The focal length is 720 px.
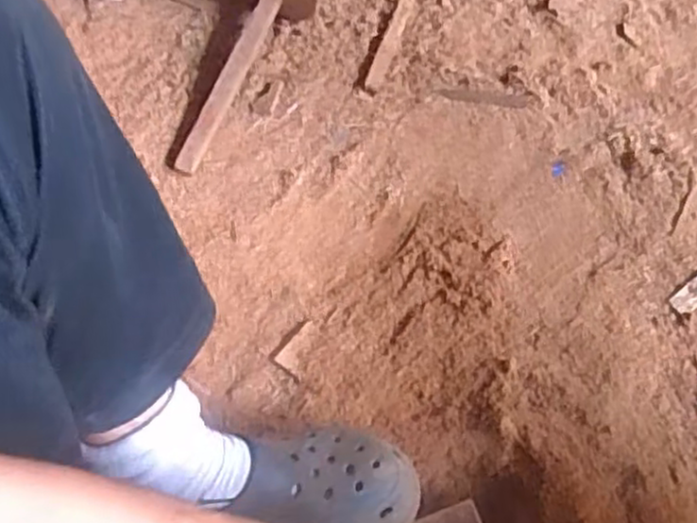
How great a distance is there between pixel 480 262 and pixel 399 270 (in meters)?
0.08

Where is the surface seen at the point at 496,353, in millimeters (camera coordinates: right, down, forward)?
(137, 86, 659)

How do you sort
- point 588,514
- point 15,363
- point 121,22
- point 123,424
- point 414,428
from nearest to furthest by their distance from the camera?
1. point 15,363
2. point 123,424
3. point 588,514
4. point 414,428
5. point 121,22

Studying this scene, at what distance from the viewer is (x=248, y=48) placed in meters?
0.83

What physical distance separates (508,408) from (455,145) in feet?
0.99

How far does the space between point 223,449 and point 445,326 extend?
0.25 m

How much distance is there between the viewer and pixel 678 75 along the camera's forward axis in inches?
32.48

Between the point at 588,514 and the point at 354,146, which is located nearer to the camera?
the point at 588,514

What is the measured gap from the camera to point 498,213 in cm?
74.9

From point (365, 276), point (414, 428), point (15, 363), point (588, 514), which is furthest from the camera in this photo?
point (365, 276)

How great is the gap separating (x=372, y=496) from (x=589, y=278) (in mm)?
317

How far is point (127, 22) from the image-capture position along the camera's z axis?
2.926ft

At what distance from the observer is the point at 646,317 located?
0.68 m

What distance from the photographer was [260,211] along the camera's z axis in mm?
764

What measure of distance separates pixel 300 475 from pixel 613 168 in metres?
0.47

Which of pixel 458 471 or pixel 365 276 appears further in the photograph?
pixel 365 276

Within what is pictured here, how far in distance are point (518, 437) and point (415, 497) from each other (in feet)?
0.36

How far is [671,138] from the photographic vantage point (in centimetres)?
78.2

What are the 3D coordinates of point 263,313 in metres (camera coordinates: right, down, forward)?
(-0.083, 0.052, 0.714)

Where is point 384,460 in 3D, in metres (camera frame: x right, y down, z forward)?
(0.029, 0.159, 0.571)

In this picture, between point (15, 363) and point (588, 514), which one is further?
point (588, 514)

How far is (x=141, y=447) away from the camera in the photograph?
0.49 meters

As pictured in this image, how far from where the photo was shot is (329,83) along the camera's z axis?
2.741ft
